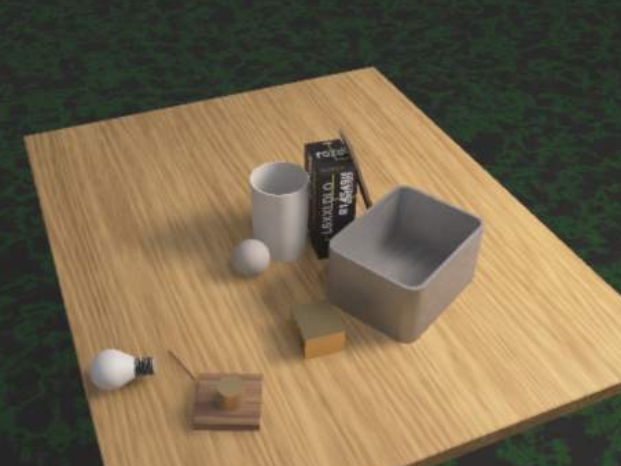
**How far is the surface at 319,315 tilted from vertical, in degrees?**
90

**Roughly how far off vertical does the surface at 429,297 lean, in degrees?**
0

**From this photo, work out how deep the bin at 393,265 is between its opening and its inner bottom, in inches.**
4

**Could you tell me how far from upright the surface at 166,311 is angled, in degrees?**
90

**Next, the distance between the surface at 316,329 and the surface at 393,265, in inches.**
8

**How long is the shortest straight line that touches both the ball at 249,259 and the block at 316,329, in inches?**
4

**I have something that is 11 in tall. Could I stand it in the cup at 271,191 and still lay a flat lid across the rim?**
No

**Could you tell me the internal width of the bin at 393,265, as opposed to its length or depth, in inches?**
6

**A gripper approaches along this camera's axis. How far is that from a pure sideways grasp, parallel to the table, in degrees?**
40

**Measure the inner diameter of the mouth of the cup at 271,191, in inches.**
3

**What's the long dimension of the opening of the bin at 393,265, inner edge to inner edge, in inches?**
7

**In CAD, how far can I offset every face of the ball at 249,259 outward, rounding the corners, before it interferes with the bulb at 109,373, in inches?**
8

